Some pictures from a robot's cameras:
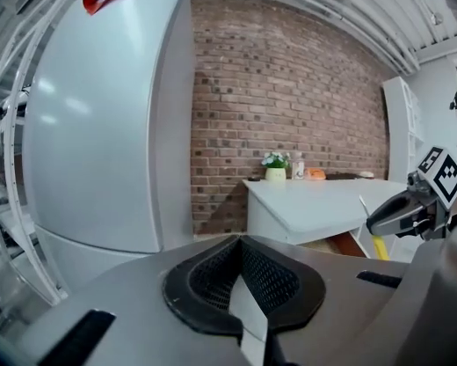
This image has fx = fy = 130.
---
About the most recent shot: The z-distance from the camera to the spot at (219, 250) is 8.1 centimeters.
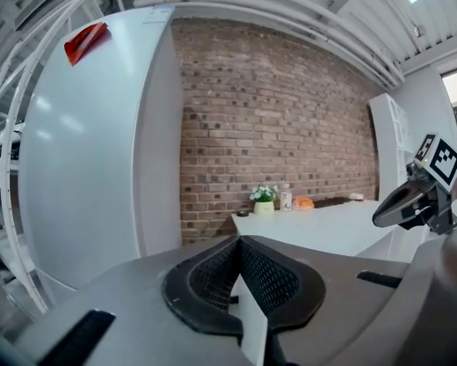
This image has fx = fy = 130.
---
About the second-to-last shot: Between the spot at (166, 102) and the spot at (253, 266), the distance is 35.5 centimeters.
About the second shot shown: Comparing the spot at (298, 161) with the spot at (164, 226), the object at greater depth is the spot at (298, 161).
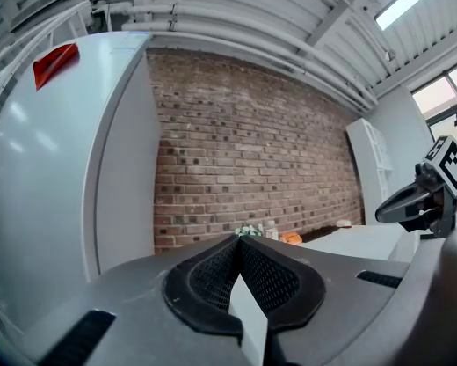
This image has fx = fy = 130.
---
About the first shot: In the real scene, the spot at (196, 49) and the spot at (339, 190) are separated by 123.0 centimeters, point to point.
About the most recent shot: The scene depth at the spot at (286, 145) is 102.1 centimeters.
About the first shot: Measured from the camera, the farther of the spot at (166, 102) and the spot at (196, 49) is the spot at (196, 49).
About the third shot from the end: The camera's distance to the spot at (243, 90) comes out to 73.7 centimeters.
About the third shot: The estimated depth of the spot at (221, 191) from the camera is 82.3 centimeters.
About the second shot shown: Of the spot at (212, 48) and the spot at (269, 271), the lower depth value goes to the spot at (269, 271).
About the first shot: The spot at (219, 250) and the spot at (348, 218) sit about 40.2 centimeters from each other.
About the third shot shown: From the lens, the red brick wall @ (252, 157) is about 91.6 centimeters away.
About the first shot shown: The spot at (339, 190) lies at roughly 53.7 centimeters from the camera.
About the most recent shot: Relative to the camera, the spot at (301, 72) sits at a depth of 115.0 centimeters.
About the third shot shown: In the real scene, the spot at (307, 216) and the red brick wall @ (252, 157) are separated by 65.1 centimeters, point to point.
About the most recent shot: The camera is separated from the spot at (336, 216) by 106.4 centimeters.
